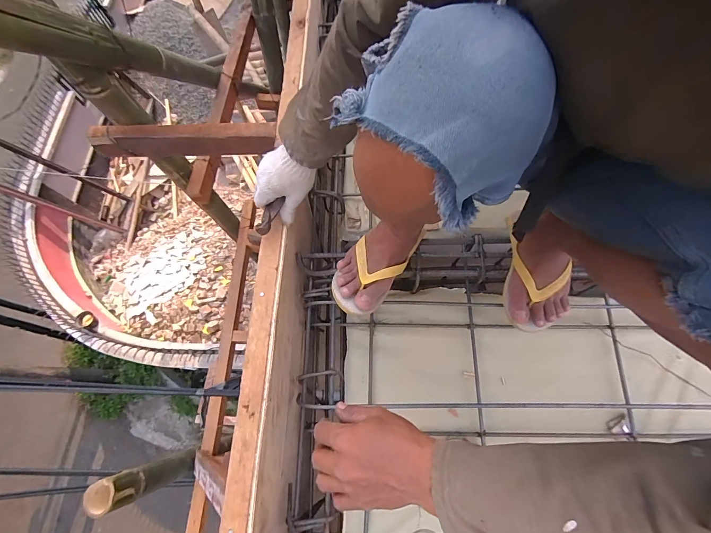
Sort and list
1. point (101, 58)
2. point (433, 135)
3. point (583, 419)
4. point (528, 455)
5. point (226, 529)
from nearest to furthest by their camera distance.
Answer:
point (433, 135), point (528, 455), point (226, 529), point (101, 58), point (583, 419)

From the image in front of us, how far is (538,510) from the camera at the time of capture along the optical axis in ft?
0.767

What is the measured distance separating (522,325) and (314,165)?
447mm

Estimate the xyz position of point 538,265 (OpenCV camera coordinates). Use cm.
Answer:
(30.9, -0.1, 53.2)

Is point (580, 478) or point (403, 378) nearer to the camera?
point (580, 478)

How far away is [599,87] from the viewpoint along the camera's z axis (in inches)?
7.88

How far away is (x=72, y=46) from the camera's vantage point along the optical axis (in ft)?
1.494

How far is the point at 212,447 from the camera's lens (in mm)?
958

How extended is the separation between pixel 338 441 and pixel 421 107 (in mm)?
290

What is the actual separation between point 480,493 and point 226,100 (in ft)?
3.727

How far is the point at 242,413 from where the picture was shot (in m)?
0.456

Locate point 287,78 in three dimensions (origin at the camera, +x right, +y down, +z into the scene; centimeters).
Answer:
(-14.7, -40.5, 68.3)

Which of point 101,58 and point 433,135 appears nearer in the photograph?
point 433,135

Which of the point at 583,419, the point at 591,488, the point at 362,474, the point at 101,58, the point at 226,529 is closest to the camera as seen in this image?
the point at 591,488

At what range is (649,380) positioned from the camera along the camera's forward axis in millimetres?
607

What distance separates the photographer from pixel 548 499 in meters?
0.234

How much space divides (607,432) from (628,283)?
0.402 m

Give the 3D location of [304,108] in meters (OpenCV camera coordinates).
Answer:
(-0.072, -0.225, 0.451)

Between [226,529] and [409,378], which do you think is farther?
[409,378]

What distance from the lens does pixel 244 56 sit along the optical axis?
1.087 meters

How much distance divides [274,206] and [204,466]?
2.156 ft

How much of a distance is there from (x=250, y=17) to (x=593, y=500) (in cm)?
146.1

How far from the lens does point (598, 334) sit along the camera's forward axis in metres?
0.626
